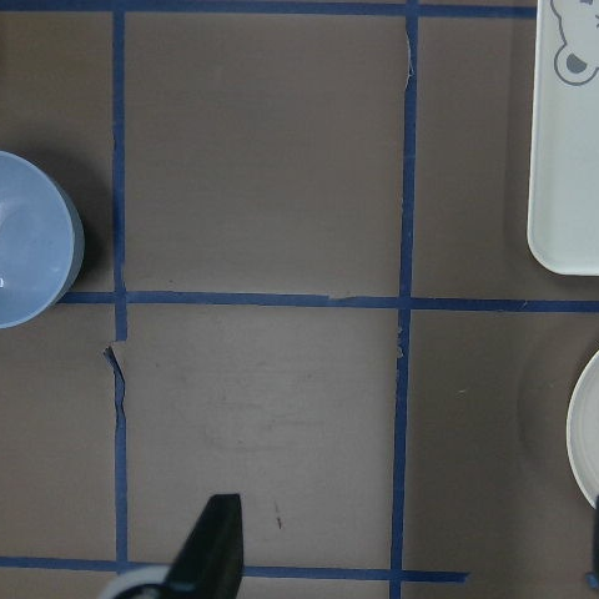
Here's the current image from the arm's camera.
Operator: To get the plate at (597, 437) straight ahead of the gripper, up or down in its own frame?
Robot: down
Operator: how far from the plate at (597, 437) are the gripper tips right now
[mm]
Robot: 375
